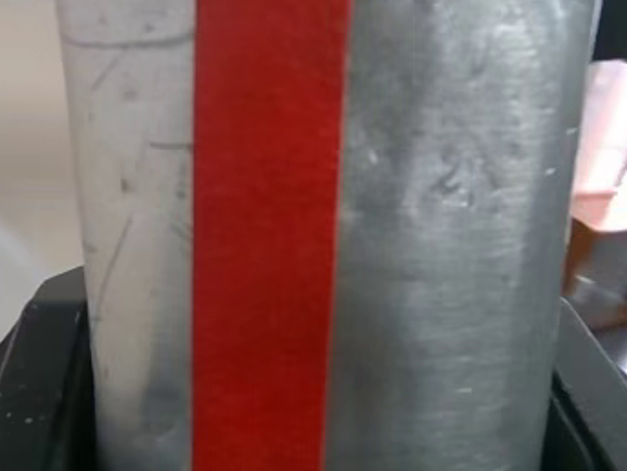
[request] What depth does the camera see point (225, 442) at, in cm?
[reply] 5.7cm.
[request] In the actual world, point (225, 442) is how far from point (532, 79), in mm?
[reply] 37mm.
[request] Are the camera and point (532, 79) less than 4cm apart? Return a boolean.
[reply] False
